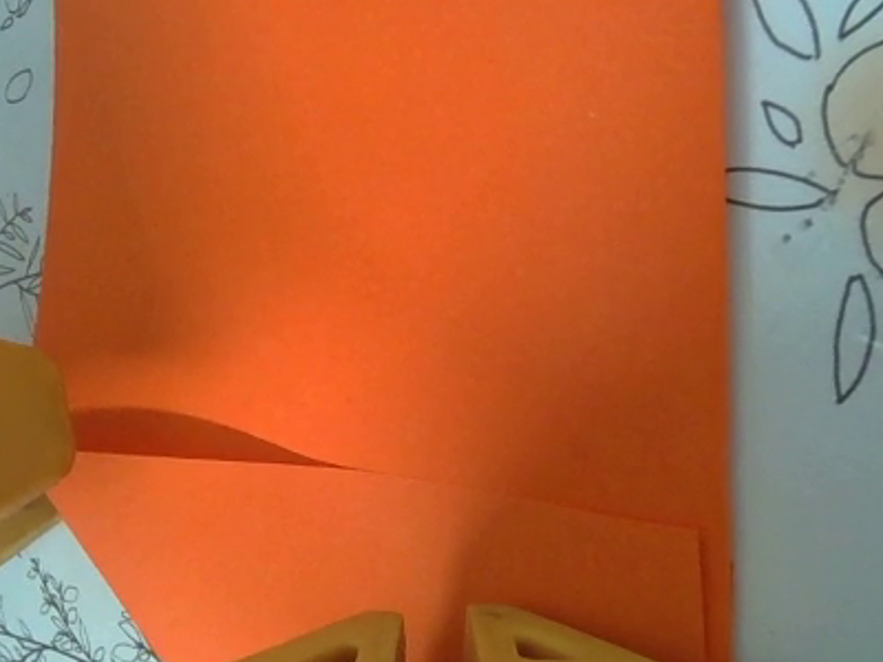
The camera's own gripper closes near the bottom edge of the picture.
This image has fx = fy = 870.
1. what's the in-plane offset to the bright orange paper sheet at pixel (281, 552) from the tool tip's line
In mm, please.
Left 19 mm, then up 0 mm
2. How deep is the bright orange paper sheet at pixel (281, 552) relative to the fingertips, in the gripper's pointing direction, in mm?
16 mm
